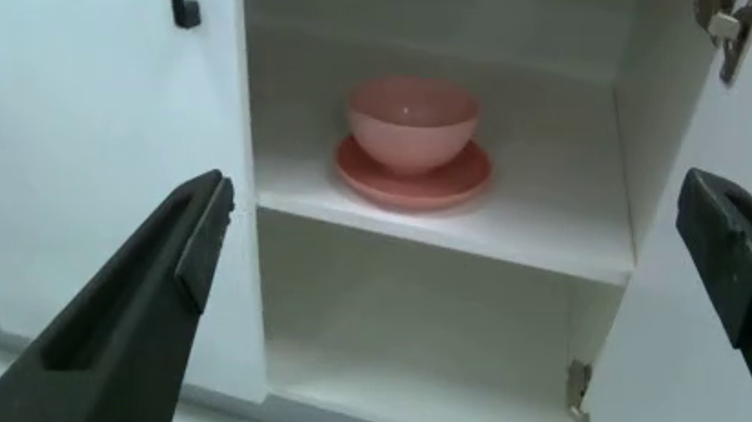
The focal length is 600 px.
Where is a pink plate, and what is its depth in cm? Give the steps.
Pixel: (428, 191)
Edges: (338, 171), (488, 178)
Size in pixels = √((488 − 338)² + (178 − 171)²) = 150 px
Physical size ≈ 15.5 cm
Depth = focal length × physical size ÷ size in pixels = 600 × 15.5 ÷ 150 = 62.0 cm
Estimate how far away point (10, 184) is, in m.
0.65
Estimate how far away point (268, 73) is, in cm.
83.1
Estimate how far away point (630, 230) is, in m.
0.61
